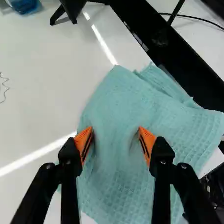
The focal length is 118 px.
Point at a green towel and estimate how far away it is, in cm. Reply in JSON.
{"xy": [164, 103], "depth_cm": 20.5}
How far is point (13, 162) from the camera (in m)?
0.20
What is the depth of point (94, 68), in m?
0.25
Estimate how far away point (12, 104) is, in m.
0.23
